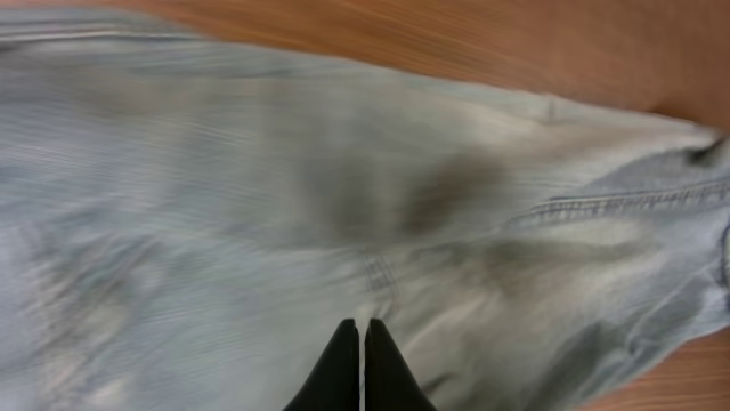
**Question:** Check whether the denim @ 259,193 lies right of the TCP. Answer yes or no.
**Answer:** No.

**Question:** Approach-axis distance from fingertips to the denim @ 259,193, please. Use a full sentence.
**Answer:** The remaining forward travel before the fingers are even with the denim @ 259,193 is 7.9 cm.

